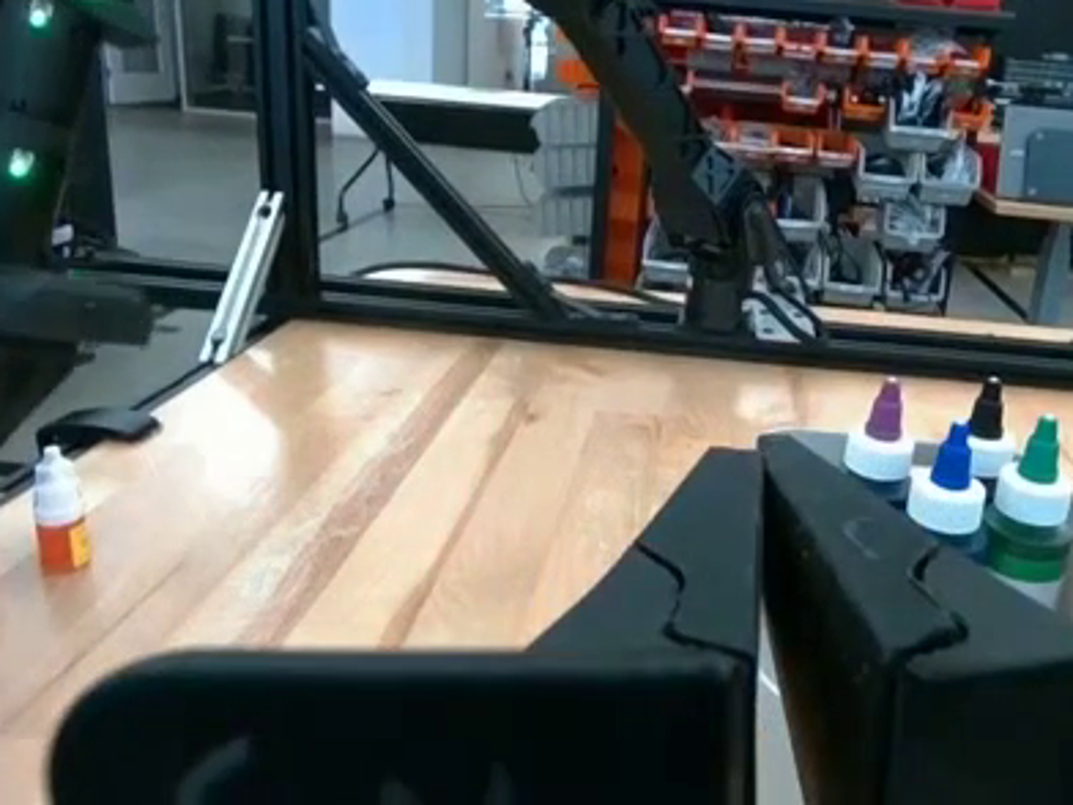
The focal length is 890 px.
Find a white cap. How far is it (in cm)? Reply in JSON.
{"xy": [1033, 502], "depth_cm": 33.4}
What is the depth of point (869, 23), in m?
2.186
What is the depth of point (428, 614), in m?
0.390
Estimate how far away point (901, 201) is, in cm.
221.5
